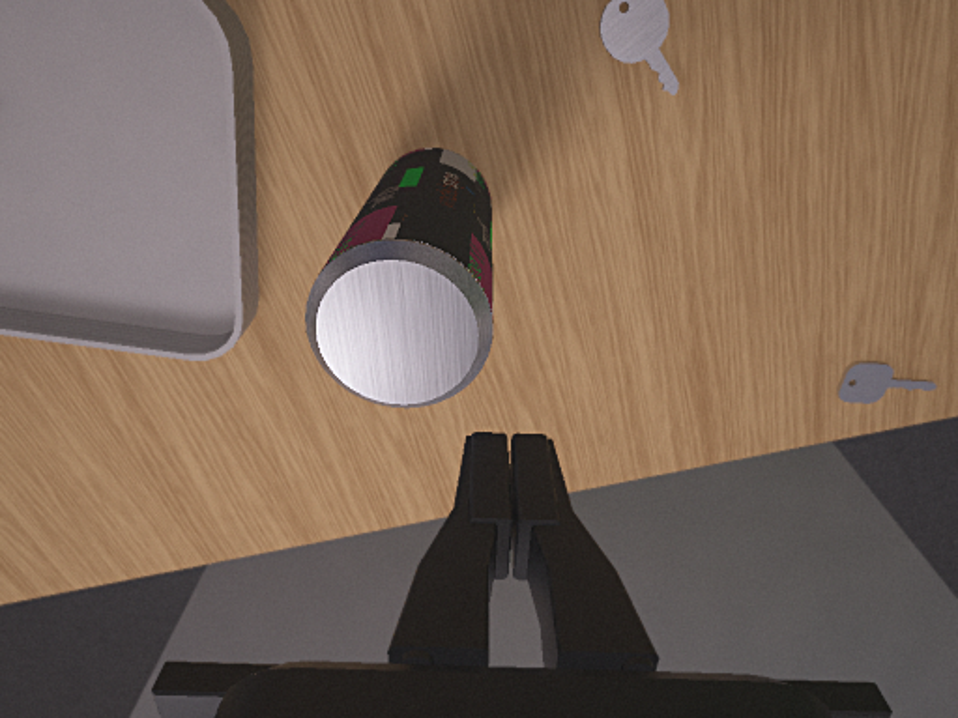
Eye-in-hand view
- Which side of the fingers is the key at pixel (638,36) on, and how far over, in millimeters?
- right: 56 millimeters
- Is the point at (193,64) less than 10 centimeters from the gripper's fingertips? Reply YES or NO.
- NO
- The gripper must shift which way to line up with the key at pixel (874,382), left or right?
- right
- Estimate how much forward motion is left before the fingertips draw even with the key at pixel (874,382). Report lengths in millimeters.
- 154 millimeters
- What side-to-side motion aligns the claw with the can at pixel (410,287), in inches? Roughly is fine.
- left: 1 inch
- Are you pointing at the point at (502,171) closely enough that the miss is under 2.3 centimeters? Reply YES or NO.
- NO
